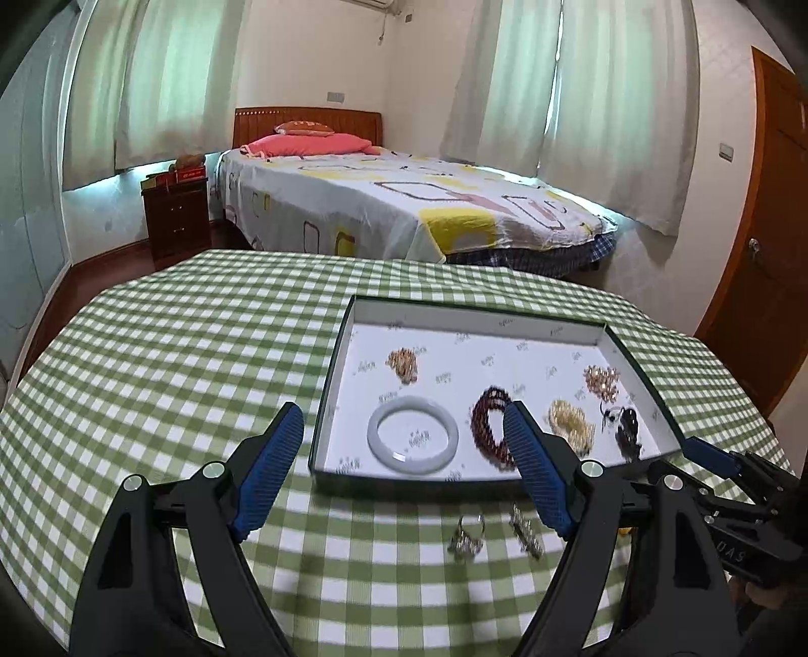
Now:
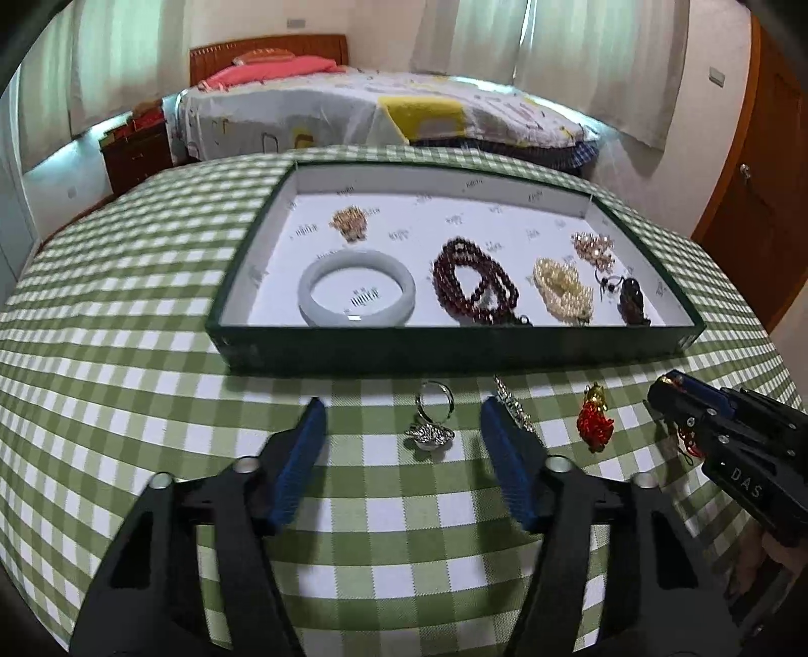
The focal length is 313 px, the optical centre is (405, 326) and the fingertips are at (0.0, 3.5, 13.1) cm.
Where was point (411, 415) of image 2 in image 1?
[453, 531]
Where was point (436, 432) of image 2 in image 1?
[471, 544]
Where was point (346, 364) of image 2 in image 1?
[409, 496]
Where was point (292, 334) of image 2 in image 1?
[373, 480]
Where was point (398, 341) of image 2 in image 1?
[447, 485]
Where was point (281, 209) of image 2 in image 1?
[344, 345]
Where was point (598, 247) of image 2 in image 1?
[605, 381]
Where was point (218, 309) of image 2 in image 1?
[315, 450]
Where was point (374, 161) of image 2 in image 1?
[422, 300]
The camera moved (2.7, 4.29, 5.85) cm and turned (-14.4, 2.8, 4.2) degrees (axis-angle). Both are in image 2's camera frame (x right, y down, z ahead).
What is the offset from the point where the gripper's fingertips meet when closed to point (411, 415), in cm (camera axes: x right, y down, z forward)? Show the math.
Match in image 1: (453, 531)
Lens distortion: too large to triangulate
Estimated depth ≈ 13.7 cm
Right of the camera = (x - centre x) · depth / focal length = (411 - 405) · 13.7 / 313 = 0.3 cm
Down from the camera = (y - centre y) · depth / focal length = (415 - 326) · 13.7 / 313 = 3.9 cm
From the fingertips = (right, down, depth) - fingertips = (0.3, 3.9, 13.7) - (0.0, 3.5, 13.1) = (0.3, 0.4, 0.6) cm
If I closed now, would that point be between the fingertips? yes
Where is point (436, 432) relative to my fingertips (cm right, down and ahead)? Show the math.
Match in image 1: (471, 544)
Lens distortion: too large to triangulate
Estimated depth ≈ 12.1 cm
Right of the camera ≈ 1.3 cm
Down from the camera ≈ 4.3 cm
From the fingertips = (right, down, depth) - fingertips = (1.3, 4.3, 12.1) - (0.0, 3.5, 13.1) = (1.3, 0.8, -1.0) cm
If I closed now, would that point be between the fingertips? yes
